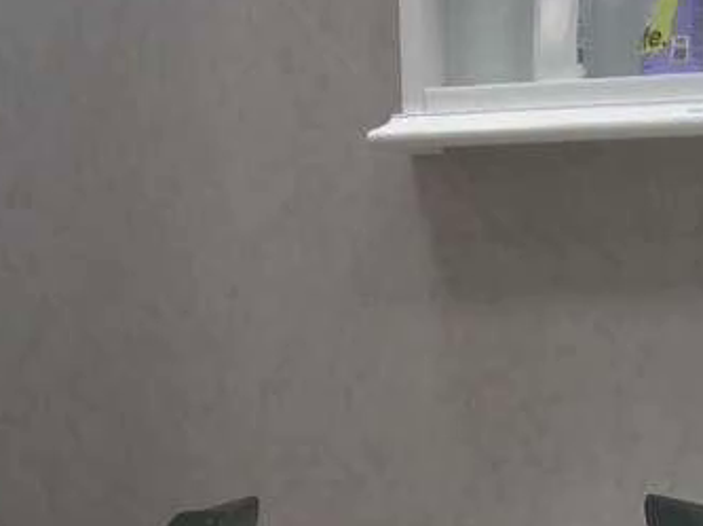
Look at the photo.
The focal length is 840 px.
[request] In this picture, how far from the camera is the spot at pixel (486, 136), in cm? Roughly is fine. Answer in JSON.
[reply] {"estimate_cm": 56}
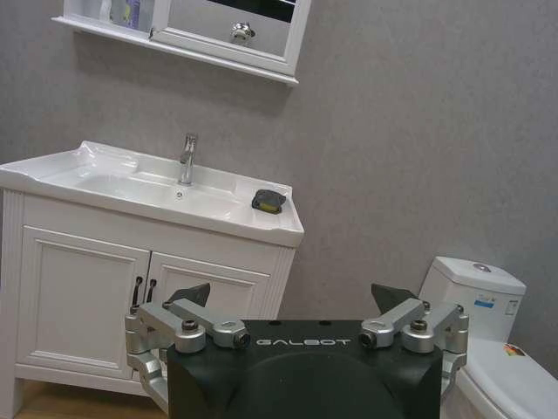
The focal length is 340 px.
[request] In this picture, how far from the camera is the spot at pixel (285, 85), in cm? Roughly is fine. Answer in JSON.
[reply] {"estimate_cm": 119}
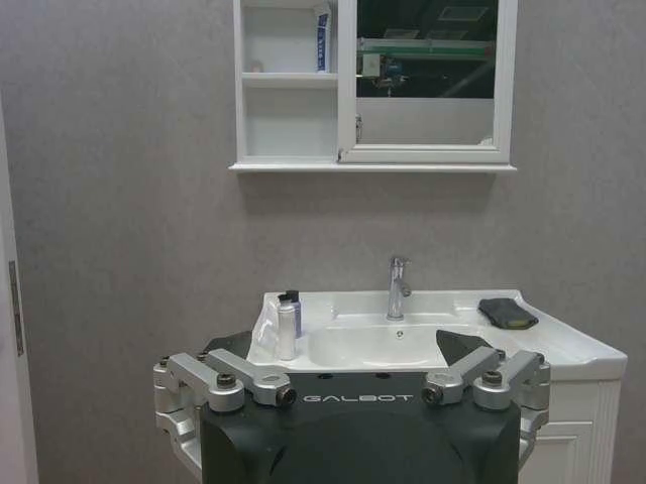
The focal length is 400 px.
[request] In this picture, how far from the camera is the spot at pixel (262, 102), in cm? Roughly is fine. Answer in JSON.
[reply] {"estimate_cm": 113}
